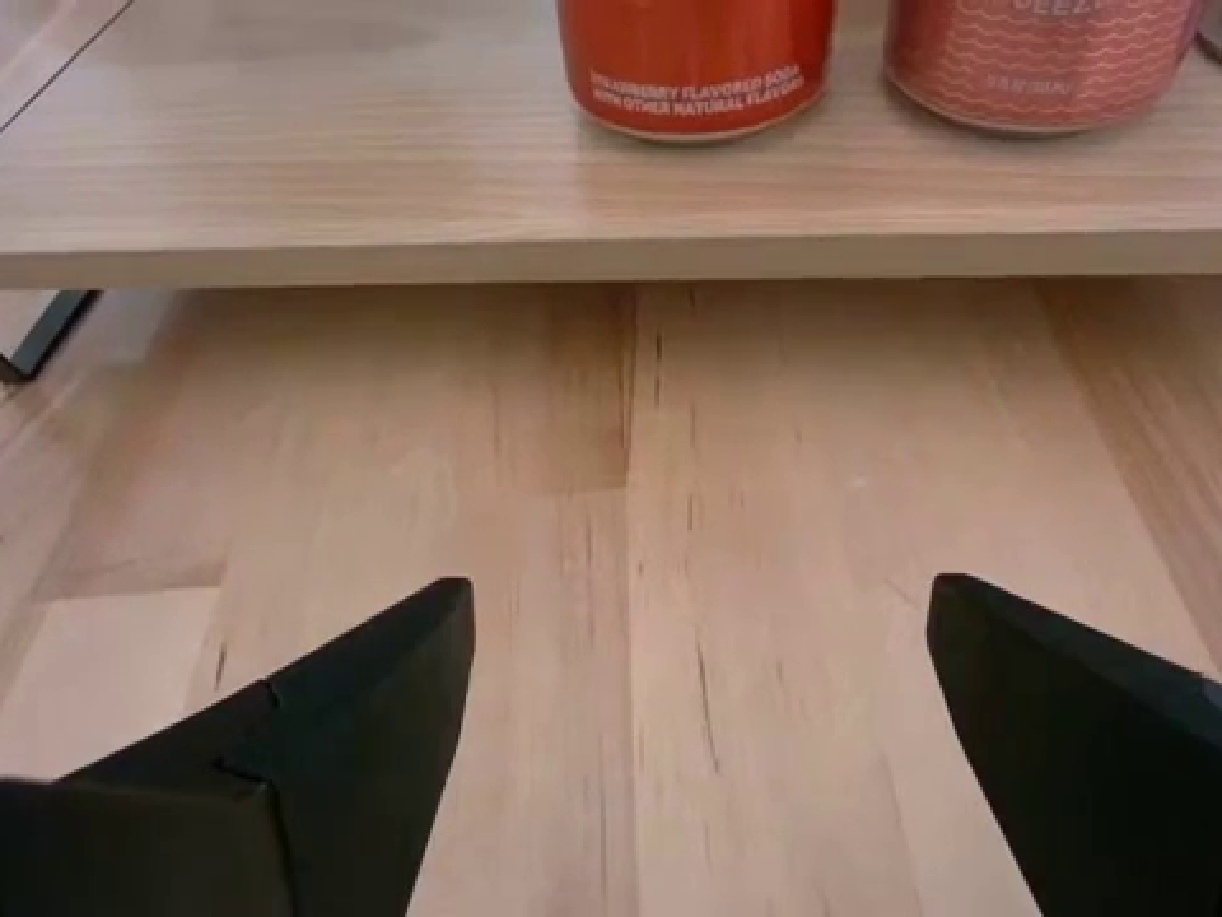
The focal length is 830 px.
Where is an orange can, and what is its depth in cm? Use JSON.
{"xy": [686, 67], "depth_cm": 17.3}
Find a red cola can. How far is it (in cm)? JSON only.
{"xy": [1014, 64], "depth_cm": 16.9}
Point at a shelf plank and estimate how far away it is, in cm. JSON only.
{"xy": [329, 141], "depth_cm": 21.6}
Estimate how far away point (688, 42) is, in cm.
16.8
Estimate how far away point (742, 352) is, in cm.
21.3
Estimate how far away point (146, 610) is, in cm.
17.9
